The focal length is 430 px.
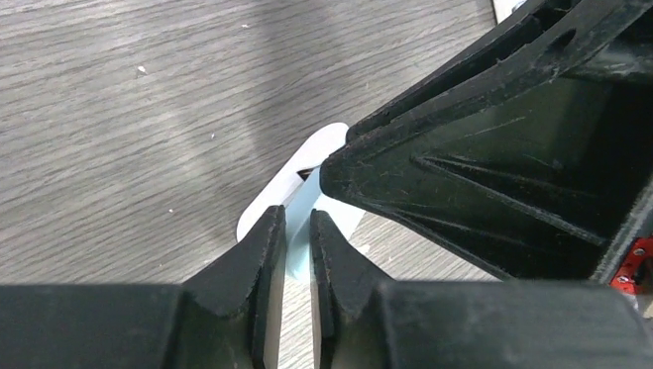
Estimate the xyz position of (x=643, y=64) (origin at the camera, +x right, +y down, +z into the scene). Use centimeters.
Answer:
(5.7, -2.2, 7.9)

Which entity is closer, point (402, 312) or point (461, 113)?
point (402, 312)

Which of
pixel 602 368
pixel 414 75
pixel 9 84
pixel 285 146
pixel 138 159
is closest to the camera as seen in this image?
pixel 602 368

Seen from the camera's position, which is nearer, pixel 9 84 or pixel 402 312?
pixel 402 312

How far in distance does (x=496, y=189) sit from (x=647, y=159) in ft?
0.10

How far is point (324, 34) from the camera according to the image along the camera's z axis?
0.613 feet

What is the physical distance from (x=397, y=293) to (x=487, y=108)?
0.246 ft

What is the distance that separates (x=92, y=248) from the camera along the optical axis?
0.15 m

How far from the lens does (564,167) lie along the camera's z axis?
104 mm

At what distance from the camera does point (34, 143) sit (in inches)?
5.17

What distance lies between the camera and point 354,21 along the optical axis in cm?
19.5

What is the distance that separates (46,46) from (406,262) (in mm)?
190

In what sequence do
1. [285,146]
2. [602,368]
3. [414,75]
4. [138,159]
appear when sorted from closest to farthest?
1. [602,368]
2. [138,159]
3. [285,146]
4. [414,75]

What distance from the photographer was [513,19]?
0.12 metres

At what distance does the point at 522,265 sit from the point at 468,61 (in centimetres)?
5.9

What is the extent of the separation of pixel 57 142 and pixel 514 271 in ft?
0.48

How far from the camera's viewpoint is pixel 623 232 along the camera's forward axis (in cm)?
9.5

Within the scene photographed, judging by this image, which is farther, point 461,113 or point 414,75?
point 414,75

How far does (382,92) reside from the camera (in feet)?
0.69

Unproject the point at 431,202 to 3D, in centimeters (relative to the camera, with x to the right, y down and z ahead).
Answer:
(3.0, 0.5, 12.6)

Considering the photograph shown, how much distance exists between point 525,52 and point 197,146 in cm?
11.6

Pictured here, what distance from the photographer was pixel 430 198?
125mm

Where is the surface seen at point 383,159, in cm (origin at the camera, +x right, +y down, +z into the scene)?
(1.6, -0.7, 12.2)
